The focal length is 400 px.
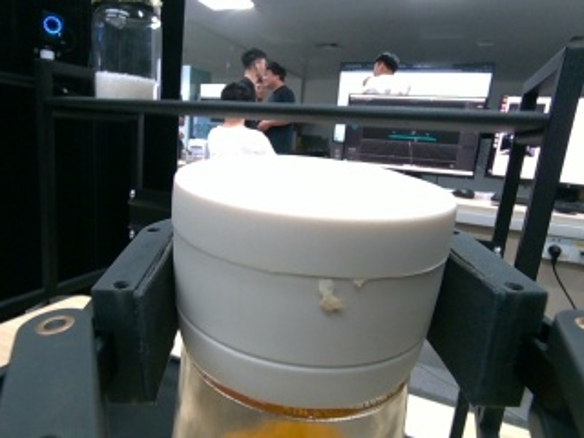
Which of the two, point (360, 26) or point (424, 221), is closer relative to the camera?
point (424, 221)

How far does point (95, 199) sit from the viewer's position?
1.479 m

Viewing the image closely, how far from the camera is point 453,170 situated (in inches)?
77.66

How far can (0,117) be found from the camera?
1.225 m

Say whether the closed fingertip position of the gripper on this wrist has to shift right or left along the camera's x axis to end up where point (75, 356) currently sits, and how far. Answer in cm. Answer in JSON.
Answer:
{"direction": "left", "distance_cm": 3.3}

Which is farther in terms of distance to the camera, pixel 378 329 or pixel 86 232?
pixel 86 232

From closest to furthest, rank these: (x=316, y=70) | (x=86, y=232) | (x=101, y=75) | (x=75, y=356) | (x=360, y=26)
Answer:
(x=75, y=356) → (x=101, y=75) → (x=86, y=232) → (x=360, y=26) → (x=316, y=70)

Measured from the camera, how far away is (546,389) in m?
0.069

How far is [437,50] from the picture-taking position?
470.2 cm

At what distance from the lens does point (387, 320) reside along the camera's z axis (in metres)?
0.069

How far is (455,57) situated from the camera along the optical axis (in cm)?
485.9

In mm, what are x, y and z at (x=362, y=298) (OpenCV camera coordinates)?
(11, 13, 66)

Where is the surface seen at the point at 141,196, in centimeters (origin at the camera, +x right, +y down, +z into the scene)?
(-15.3, -2.3, 39.2)

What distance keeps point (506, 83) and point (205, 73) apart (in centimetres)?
376.4

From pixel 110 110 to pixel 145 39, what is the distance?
7.1 centimetres

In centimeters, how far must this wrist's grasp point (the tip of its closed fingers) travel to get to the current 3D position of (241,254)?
4.9

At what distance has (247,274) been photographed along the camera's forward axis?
6.5cm

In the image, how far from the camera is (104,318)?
6.8cm

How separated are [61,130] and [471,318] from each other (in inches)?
63.85

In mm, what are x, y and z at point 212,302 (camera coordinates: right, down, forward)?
(-14, 15, 70)

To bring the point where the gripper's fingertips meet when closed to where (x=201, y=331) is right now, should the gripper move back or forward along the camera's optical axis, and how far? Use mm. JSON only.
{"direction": "back", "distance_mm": 39}

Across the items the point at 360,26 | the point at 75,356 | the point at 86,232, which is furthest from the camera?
the point at 360,26

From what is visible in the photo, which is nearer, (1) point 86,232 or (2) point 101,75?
(2) point 101,75

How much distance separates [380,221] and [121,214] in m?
1.630

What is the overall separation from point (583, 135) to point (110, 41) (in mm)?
1897

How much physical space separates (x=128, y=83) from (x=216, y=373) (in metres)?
0.307

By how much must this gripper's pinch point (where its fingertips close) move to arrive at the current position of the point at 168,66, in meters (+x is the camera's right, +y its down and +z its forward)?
(-0.440, -0.549, 1.268)
